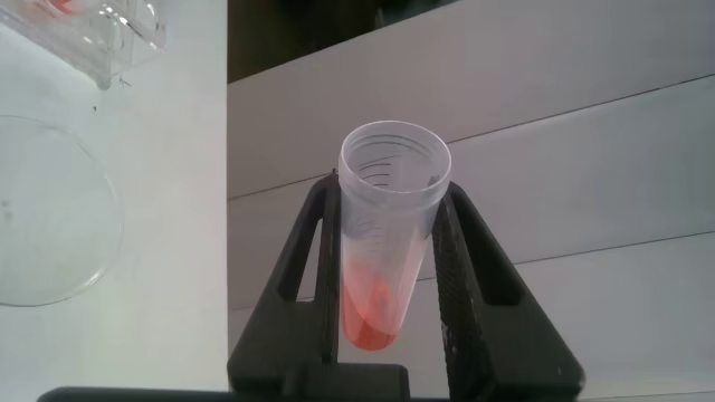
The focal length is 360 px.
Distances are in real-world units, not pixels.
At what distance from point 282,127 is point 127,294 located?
1.047 metres

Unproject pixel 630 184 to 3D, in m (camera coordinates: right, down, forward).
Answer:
(0.759, -0.056, 0.987)

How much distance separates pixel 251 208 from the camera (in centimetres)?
130.3

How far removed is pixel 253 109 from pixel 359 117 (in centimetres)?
39.0

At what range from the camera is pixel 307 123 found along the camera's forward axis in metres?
1.248

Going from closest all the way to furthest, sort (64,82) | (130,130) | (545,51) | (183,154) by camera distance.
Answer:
(64,82), (130,130), (183,154), (545,51)

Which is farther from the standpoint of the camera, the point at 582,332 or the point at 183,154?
the point at 582,332

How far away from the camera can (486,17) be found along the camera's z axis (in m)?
1.073

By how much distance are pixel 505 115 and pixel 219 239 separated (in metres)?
0.962

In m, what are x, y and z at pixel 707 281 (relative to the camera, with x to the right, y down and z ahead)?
(0.861, 0.187, 0.876)

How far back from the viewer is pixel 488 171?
1.088m

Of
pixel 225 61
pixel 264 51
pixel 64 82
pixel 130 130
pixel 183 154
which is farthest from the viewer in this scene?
pixel 264 51

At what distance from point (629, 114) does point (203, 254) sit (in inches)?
46.52

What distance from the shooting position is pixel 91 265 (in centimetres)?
16.7

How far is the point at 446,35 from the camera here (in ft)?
3.615

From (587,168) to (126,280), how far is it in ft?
3.709

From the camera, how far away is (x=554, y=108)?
1055 mm

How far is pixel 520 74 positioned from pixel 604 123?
10.94 inches

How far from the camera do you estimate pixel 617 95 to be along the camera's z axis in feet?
3.335

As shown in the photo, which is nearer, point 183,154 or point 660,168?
point 183,154

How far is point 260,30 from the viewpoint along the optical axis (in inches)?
104.02

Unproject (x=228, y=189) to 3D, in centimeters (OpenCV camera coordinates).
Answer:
(-46.3, -5.8, 132.9)

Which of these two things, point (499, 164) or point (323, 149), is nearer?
point (499, 164)
